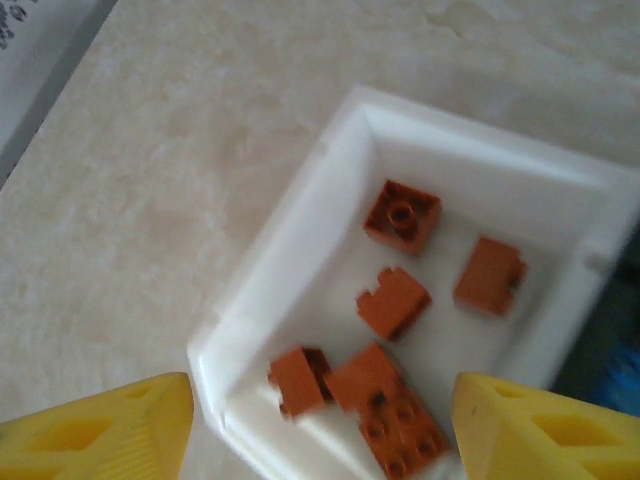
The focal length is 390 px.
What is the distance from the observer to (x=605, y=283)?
123 millimetres

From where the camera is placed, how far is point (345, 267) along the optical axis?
0.231 m

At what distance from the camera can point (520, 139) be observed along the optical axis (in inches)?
5.82

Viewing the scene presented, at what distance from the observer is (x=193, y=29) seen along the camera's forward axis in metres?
0.359

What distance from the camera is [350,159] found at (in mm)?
186

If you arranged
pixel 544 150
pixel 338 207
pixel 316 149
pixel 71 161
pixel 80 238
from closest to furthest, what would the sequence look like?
pixel 544 150 → pixel 316 149 → pixel 338 207 → pixel 80 238 → pixel 71 161

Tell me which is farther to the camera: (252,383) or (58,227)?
(58,227)

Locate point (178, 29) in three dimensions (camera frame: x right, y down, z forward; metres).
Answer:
(-0.133, -0.202, 0.367)

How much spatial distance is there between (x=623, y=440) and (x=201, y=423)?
22.9 cm

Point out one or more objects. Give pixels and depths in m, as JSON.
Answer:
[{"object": "white bin", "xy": [262, 262], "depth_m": 0.170}, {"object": "orange bricks", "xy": [401, 215], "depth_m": 0.215}]

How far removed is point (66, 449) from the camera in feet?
0.210

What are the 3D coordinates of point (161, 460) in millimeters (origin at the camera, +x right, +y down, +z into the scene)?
(-31, 43, 77)

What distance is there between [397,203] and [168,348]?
0.179 meters

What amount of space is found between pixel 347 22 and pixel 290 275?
8.50 inches

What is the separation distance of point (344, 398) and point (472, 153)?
0.123 m

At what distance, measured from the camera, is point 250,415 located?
190mm

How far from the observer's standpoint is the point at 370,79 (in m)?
0.274

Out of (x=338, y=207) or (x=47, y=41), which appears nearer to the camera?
(x=338, y=207)
